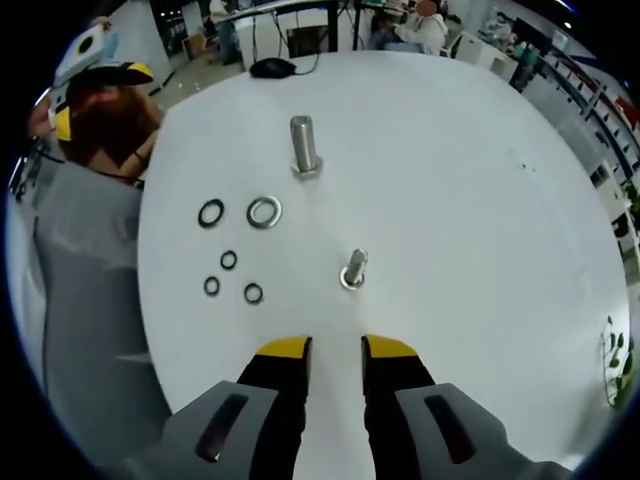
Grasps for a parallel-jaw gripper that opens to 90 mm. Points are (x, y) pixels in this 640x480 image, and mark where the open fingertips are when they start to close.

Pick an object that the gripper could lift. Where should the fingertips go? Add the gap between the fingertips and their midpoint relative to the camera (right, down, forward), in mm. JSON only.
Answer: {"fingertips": [[275, 150], [333, 141]], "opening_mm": 54, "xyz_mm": [-22, -91, 182]}

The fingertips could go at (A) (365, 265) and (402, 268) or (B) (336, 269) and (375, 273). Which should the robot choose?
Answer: B

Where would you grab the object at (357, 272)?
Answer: [[334, 262], [376, 277]]

